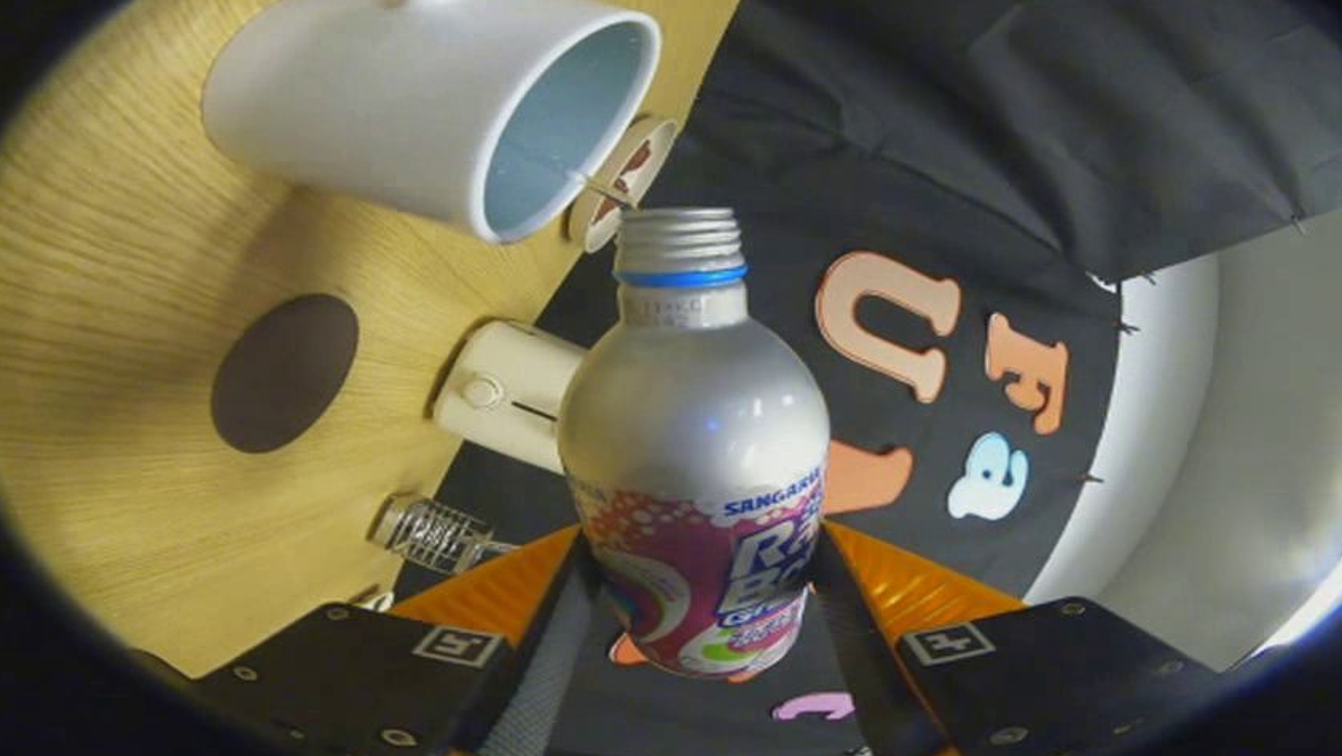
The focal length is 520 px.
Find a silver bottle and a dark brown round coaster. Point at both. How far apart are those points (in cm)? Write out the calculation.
Silver bottle: at (695, 428), depth: about 9.8 cm
Dark brown round coaster: at (284, 369), depth: about 16.8 cm
Difference in the image plane: about 17.0 cm
Depth difference = 16.8 - 9.8 = 7.0 cm
Distance = sqrt(difference in the image plane^2 + depth difference^2) = sqrt(17.0^2 + 7.0^2) = 18.4 cm
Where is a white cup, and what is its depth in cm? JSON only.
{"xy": [426, 93], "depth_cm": 7.9}
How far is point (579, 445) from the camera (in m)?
0.11
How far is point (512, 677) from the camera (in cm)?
6.9
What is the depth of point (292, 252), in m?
0.14
